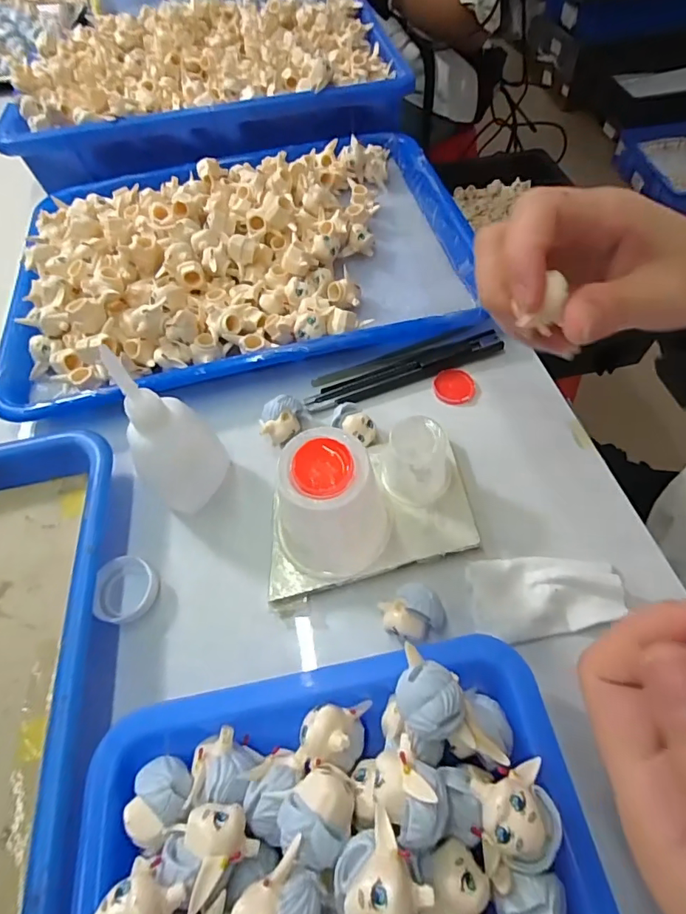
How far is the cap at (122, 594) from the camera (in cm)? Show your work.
Edges: (126, 555), (126, 624)
Real size ≈ 3.5 cm
Size in pixels = 624 - 555 = 69 px
Focal length ≈ 490 px
Distance = focal length * real size / size in pixels = 490 * 3.5 / 69 = 24.9 cm
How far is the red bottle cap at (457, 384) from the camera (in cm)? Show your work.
Edges: (433, 387), (477, 388)
Real size ≈ 2.8 cm
Size in pixels = sqrt((477 - 433)^2 + (388 - 387)^2) = 44 px
Distance = focal length * real size / size in pixels = 490 * 2.8 / 44 = 31.2 cm
